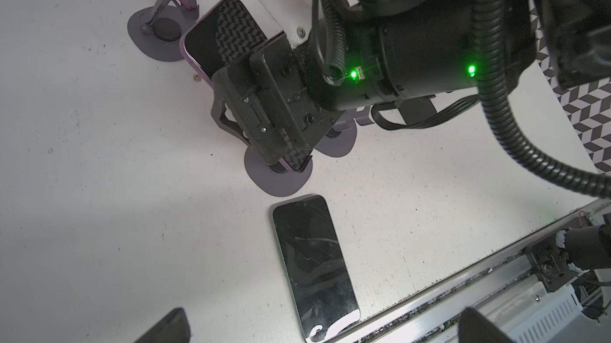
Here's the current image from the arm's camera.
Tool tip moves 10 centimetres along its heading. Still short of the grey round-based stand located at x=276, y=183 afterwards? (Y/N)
Y
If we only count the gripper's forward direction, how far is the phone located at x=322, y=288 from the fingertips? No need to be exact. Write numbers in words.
fifteen centimetres
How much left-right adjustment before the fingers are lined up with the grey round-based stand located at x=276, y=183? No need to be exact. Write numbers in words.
left by four centimetres
